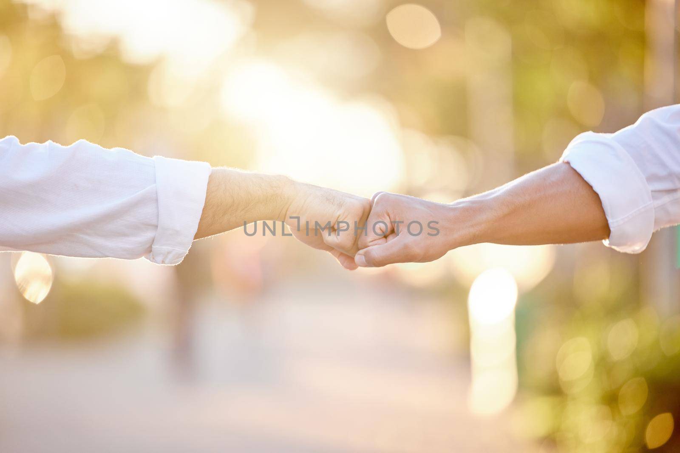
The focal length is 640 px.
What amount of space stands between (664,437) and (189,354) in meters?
6.75

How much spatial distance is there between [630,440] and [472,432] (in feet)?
6.45

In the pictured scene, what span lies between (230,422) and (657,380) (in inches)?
169

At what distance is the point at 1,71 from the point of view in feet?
38.9

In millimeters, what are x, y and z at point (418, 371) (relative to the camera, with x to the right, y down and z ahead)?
(1149, 2131, 9406)

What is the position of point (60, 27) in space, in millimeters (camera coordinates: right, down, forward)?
(-5320, -3800, 12234)

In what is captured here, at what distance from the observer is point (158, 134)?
10.7 metres

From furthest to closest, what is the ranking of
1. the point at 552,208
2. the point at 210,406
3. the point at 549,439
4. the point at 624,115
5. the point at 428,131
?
the point at 428,131
the point at 624,115
the point at 210,406
the point at 549,439
the point at 552,208

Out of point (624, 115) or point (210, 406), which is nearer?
point (210, 406)

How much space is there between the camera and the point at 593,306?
6.91 metres

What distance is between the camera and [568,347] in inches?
256

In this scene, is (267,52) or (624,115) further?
(267,52)

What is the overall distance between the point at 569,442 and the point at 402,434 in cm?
163

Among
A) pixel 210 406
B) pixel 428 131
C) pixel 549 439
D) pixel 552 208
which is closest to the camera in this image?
pixel 552 208

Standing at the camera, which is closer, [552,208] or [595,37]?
[552,208]

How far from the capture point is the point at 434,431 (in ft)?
22.2

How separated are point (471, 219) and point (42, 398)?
269 inches

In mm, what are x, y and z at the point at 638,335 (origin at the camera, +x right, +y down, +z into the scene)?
(2795, 1023, 6008)

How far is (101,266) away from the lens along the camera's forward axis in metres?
16.1

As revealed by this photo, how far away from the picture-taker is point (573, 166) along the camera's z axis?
3188mm

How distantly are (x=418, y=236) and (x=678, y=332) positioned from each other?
3.69 m

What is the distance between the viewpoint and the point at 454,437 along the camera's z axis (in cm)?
664

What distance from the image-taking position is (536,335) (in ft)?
24.6
